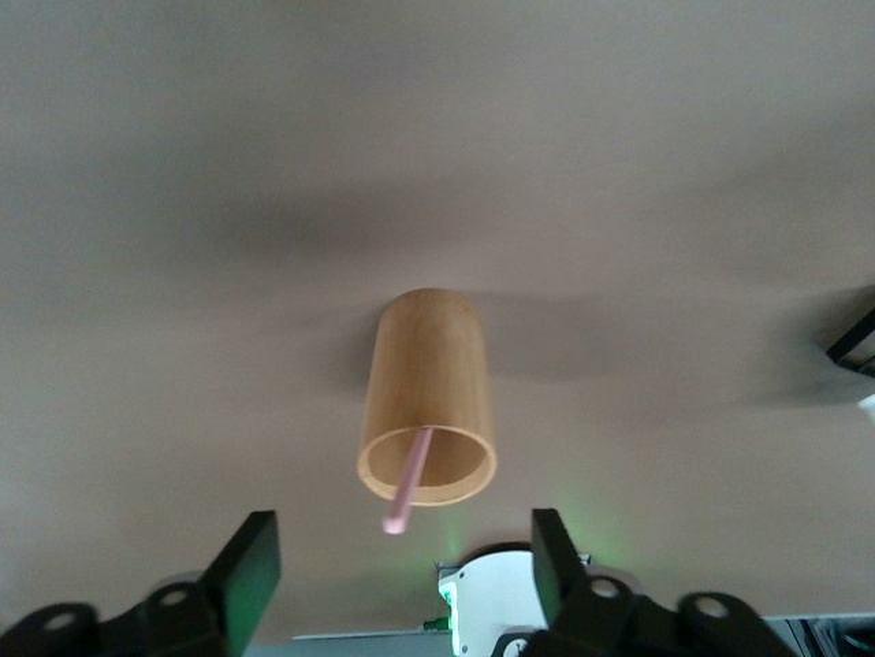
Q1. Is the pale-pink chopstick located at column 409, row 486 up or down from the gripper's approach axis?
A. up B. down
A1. B

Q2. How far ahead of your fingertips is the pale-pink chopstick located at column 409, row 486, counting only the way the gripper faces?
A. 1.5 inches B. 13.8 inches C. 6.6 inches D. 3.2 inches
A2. D

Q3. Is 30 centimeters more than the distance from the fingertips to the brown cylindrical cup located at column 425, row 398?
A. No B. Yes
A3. B

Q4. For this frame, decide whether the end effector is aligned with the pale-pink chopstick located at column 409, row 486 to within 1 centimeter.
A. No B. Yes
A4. A

